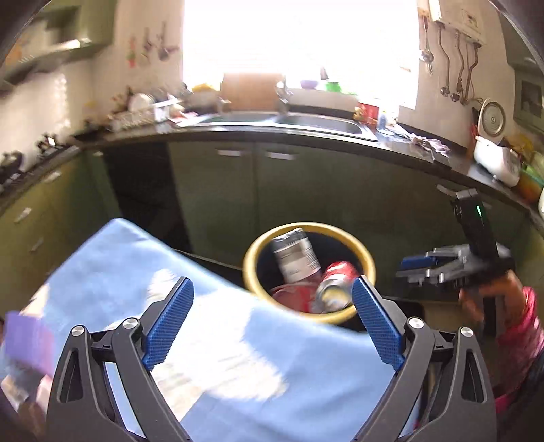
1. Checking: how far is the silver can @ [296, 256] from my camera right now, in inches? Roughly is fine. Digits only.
15
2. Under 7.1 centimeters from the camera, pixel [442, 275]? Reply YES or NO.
NO.
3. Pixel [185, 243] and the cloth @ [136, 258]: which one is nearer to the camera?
cloth @ [136, 258]
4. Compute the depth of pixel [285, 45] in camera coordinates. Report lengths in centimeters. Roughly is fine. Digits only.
86
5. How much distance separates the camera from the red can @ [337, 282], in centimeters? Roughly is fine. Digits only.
32
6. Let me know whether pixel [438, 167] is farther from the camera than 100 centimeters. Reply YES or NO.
NO.
